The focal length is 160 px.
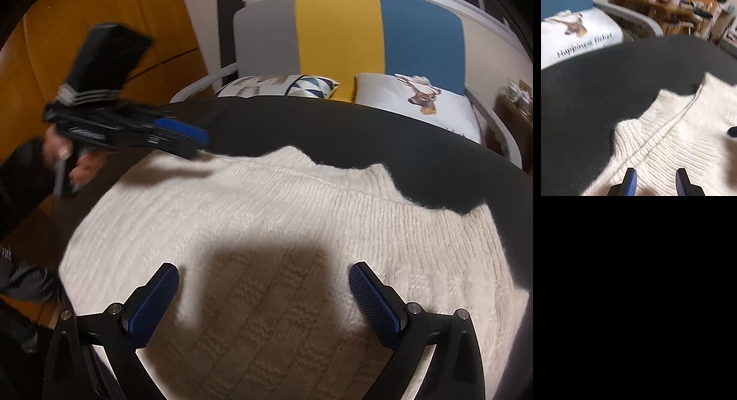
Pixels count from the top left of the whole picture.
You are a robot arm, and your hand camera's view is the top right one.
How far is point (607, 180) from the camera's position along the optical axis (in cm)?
13.6

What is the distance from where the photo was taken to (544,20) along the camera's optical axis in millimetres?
552

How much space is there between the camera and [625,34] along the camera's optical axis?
2.492ft

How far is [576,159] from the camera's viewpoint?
166 millimetres

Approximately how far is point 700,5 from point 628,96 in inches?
72.18

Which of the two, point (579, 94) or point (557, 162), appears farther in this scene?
point (579, 94)

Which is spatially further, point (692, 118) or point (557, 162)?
point (692, 118)

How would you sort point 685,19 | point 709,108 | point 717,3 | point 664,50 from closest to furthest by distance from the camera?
point 709,108, point 664,50, point 685,19, point 717,3

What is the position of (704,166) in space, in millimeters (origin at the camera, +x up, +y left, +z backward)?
(-79, -78, -158)

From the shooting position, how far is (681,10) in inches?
43.06

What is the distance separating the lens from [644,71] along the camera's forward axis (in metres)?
0.32

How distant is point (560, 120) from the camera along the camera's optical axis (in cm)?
20.0

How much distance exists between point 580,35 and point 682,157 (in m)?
0.62

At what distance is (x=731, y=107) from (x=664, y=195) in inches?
8.50

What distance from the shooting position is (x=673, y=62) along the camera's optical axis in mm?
390

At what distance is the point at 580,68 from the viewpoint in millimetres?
288

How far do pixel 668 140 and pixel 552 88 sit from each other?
208 millimetres

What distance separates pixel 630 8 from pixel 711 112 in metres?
1.31

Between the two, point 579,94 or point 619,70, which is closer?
point 579,94

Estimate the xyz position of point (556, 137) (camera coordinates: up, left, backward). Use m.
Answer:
(-0.046, 0.110, -0.180)

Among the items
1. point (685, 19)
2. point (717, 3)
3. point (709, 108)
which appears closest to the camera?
point (709, 108)

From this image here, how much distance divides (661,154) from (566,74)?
22.3cm

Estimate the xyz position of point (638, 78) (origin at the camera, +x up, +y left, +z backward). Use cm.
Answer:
(3.7, 0.1, -30.1)
